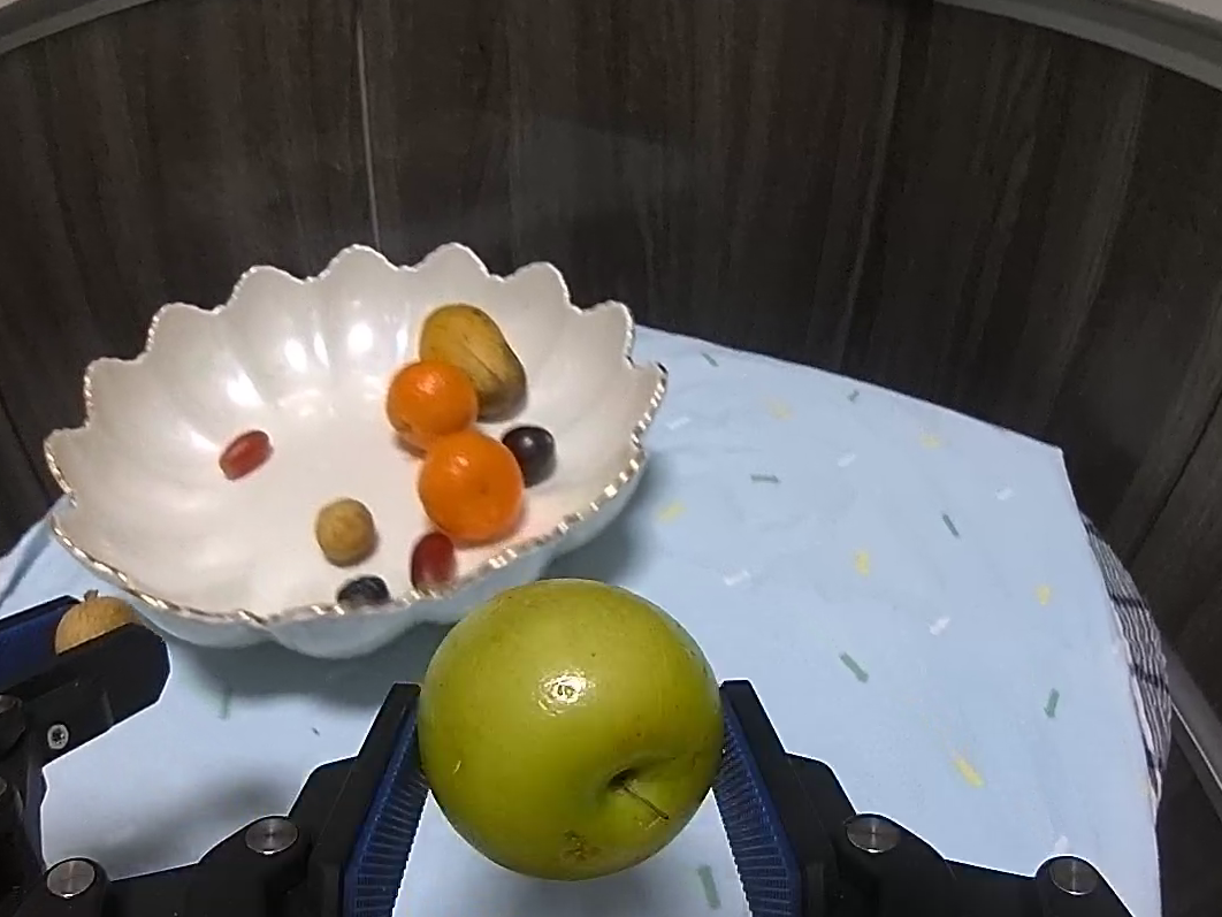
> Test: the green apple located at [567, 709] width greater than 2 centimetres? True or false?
true
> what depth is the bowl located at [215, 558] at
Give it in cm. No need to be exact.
30 centimetres
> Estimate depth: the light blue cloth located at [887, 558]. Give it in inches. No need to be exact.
12 inches
